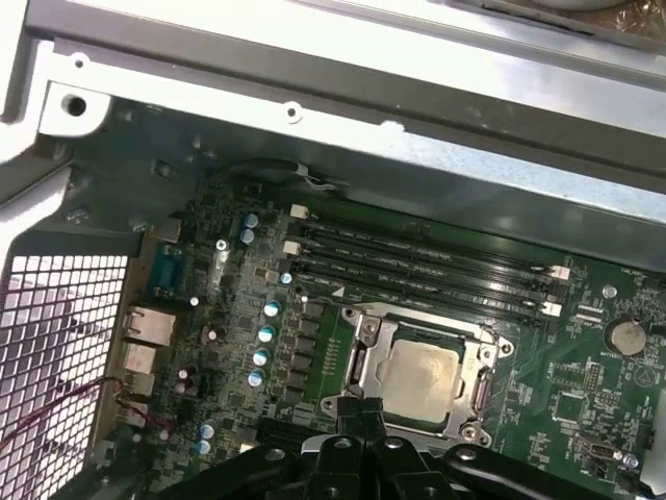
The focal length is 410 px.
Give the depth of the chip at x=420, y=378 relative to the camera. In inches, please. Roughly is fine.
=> Maybe 9 in.
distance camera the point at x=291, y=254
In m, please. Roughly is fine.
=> Looks like 0.24 m.
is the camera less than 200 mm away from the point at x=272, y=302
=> no
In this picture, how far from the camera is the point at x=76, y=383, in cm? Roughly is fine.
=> Its depth is about 18 cm.
